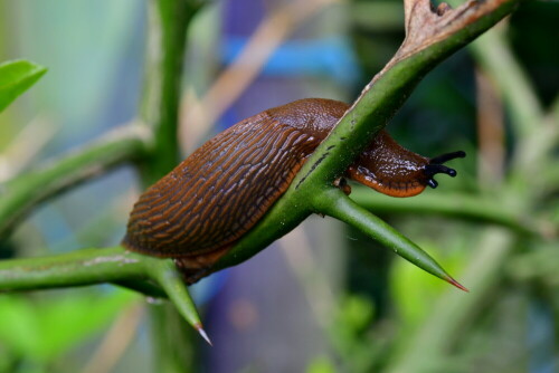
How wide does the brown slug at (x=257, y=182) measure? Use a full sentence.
To grasp the brown slug at (x=257, y=182), the gripper must open about 1.9 centimetres.
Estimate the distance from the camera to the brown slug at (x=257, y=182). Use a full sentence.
The brown slug at (x=257, y=182) has a depth from the camera of 20.2 centimetres.
